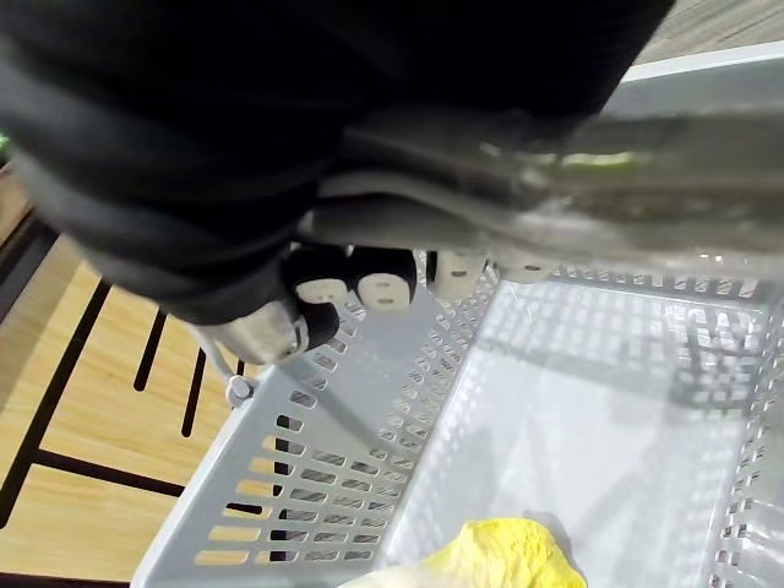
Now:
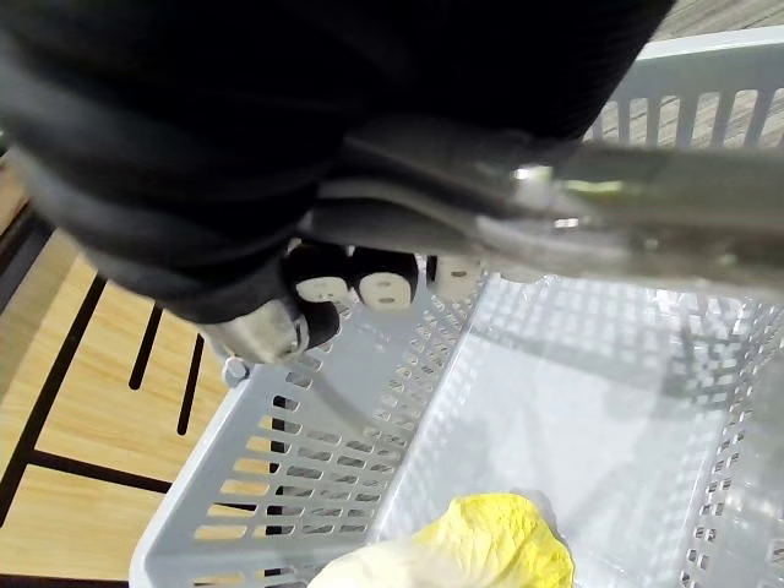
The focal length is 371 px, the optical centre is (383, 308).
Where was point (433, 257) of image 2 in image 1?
on the gripper
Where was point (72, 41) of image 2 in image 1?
on the gripper
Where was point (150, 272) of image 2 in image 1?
on the gripper
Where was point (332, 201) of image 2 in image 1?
on the gripper
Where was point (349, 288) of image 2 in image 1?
on the gripper
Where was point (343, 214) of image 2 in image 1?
on the gripper
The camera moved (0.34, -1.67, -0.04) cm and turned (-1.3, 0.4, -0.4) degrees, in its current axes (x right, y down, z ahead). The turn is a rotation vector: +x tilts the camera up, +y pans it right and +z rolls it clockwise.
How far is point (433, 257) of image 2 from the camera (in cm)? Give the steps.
In image 1: it moves with the camera, so can't triangulate
Depth ≈ 9.6 cm
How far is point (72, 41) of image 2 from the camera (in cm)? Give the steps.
In image 1: it moves with the camera, so can't triangulate
Depth ≈ 4.0 cm
